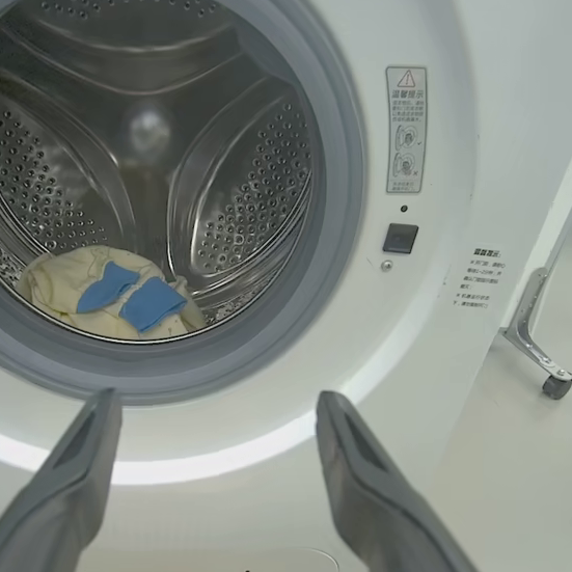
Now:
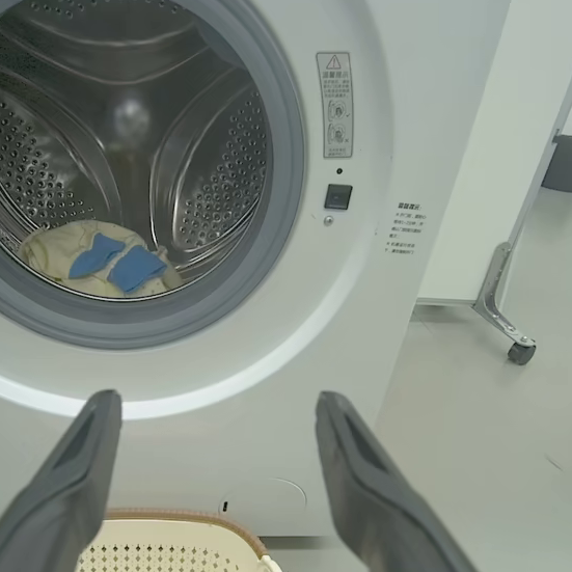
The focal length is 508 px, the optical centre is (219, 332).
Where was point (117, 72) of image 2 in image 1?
[135, 80]
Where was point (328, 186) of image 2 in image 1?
[389, 225]
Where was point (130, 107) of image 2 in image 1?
[148, 119]
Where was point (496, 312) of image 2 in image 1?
[530, 342]
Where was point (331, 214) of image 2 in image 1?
[391, 258]
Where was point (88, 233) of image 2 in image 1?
[99, 261]
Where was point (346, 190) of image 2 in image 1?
[410, 231]
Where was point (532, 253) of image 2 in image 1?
[563, 277]
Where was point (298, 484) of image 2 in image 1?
[330, 553]
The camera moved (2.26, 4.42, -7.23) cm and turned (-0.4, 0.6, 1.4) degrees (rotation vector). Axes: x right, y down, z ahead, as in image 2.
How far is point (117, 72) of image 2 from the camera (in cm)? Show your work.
In image 1: (135, 80)
Lens distortion: small
With the camera's turn undone = (135, 80) rotated by (0.4, -0.6, -1.4) degrees = (123, 77)
Parallax in x = 123 − 117 = 6 px, too small to triangulate
Estimated depth ≈ 63.7 cm
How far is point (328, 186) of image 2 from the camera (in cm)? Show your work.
In image 1: (389, 225)
Lens distortion: small
With the camera's turn undone = (389, 225) rotated by (0.4, -0.6, -1.4) degrees = (381, 218)
Parallax in x = 381 − 328 = 53 px
Pixels from centre = 381 − 219 = 162 px
Depth = (focal length × move right − pixels from centre × move ahead) / parallax = (508 × 2.26 − 162 × (-7.23)) / 53 = (1148.08 − (-1171.26)) / 53 = 2319.34 / 53 = 43.8 cm
